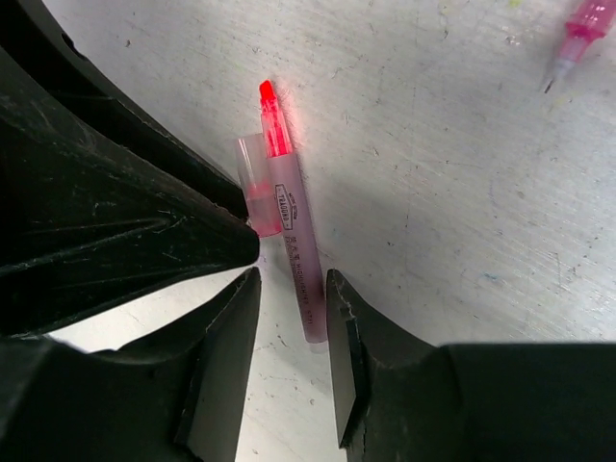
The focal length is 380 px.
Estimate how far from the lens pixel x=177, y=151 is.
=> 0.134 m
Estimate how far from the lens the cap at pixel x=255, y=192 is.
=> 0.145 m
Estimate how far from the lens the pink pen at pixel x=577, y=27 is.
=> 0.087 m
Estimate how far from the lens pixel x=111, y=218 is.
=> 0.107 m
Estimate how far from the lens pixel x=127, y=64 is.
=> 0.167 m
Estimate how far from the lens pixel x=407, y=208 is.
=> 0.126 m
